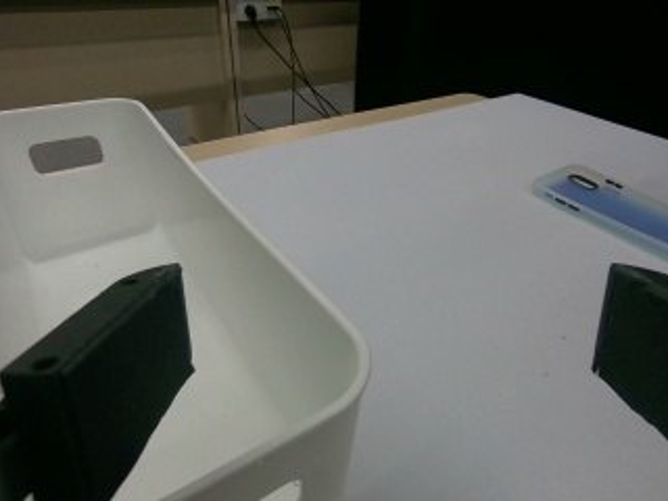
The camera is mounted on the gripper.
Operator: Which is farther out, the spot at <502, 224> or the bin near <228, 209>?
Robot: The farther one is the spot at <502, 224>.
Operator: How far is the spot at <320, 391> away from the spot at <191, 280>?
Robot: They're about 161 mm apart.
